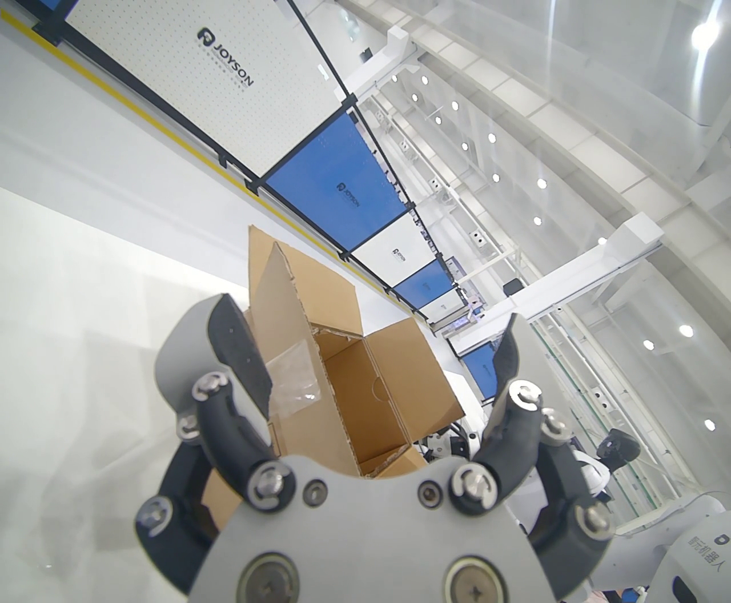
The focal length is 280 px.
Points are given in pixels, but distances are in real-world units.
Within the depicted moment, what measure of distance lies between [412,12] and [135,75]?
7701 mm

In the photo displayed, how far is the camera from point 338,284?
584 millimetres

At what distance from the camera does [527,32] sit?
14.544ft

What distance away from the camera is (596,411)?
602.8cm

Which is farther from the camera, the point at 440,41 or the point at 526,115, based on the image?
the point at 440,41

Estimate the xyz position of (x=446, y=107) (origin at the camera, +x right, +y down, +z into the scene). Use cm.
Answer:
(192.5, -507.7, 692.0)

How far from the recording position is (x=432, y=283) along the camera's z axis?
16.178 ft

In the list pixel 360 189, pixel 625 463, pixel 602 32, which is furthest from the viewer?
pixel 602 32

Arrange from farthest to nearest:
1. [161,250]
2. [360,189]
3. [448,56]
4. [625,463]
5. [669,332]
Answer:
1. [448,56]
2. [669,332]
3. [360,189]
4. [625,463]
5. [161,250]

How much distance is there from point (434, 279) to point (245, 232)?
3503 millimetres

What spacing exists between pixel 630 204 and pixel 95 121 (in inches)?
245.83

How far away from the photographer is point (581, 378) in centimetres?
633.4

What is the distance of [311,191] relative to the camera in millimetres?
2654

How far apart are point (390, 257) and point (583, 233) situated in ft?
14.185

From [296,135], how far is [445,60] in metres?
6.067

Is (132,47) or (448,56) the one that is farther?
(448,56)

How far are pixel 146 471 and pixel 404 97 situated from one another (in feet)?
30.962

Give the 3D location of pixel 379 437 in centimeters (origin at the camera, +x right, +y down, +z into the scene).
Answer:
(1.4, 27.2, 54.4)

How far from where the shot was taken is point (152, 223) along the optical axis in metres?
1.306

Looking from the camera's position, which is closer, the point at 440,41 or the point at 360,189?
the point at 360,189

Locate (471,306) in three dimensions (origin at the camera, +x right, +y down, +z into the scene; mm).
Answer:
(2303, 104, 6346)

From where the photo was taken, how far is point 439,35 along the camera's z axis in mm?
6058

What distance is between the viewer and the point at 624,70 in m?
3.476
